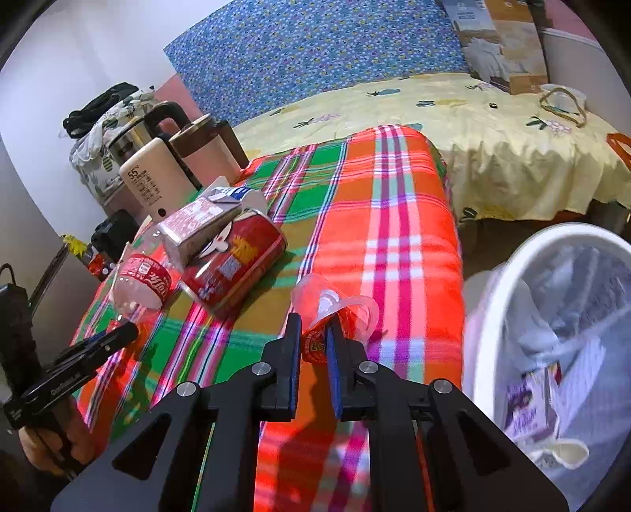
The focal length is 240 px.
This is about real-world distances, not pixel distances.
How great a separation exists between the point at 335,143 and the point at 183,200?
12.72 inches

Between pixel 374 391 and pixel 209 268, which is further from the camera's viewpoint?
pixel 209 268

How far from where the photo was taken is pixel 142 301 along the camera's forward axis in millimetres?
211

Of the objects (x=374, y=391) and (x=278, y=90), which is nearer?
(x=374, y=391)

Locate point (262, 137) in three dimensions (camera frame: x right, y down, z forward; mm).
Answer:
(-196, -519, 910)

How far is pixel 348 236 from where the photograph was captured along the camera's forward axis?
199 millimetres

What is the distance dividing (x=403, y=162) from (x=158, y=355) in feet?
1.095

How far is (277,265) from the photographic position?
208 mm

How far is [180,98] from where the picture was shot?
3.718 feet

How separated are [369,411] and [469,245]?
2.054 feet

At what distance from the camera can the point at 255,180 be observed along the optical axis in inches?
14.30

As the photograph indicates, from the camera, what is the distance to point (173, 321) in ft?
0.692

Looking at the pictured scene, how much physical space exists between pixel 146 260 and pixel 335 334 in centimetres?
21.4

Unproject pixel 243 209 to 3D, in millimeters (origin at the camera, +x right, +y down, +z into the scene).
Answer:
(-61, -48, 216)

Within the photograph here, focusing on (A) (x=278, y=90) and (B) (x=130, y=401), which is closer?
(B) (x=130, y=401)

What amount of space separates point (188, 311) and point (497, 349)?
0.813ft

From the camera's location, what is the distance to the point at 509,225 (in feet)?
1.585

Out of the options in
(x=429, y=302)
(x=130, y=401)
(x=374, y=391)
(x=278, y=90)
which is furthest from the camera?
(x=278, y=90)

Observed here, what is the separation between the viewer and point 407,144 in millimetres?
279

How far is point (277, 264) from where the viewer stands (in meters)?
0.208

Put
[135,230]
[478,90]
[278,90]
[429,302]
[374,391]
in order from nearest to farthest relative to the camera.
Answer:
[374,391] → [429,302] → [478,90] → [135,230] → [278,90]

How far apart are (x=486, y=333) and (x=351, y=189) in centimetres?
19.3

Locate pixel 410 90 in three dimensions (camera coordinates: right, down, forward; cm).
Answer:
(44.3, -74.3, 79.1)
